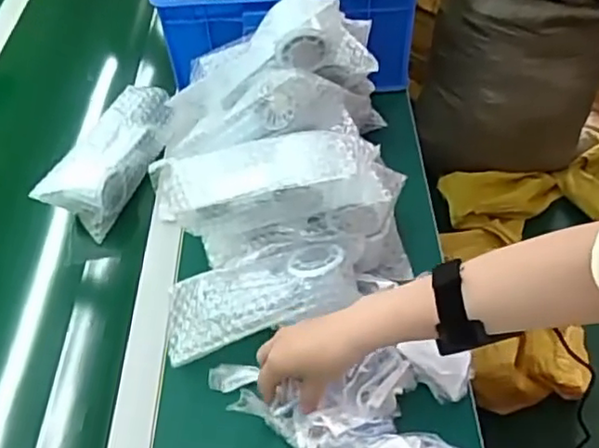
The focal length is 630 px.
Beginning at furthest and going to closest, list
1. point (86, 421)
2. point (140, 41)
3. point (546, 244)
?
point (140, 41) → point (86, 421) → point (546, 244)

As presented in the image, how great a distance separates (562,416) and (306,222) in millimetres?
916

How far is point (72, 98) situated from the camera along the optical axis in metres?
1.821

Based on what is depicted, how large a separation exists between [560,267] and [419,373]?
19.6 cm

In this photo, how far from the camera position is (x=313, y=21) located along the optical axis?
24.88 inches

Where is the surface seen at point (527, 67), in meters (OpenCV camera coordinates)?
(0.558, -0.383, 1.531)

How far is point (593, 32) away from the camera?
4.945ft

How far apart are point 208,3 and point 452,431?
574 millimetres

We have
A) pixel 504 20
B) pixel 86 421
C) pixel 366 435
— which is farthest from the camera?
pixel 504 20

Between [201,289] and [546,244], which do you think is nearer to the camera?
[546,244]

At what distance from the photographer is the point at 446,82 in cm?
163.4

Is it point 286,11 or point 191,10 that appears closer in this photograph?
point 286,11

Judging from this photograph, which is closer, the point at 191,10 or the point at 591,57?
the point at 191,10

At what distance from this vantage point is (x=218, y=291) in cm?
62.8

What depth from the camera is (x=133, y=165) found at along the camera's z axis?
78.8 centimetres

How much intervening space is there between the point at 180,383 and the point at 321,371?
0.161 metres

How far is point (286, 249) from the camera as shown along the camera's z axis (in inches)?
24.91

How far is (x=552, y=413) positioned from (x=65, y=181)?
1.043 metres

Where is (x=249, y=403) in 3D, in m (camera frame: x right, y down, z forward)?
(-0.043, 0.154, 0.545)

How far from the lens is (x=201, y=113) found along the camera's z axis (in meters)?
0.731

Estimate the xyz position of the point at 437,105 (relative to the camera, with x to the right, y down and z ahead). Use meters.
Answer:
(0.356, -0.305, 1.617)

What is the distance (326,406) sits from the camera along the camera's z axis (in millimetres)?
576

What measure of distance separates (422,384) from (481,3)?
1188 millimetres
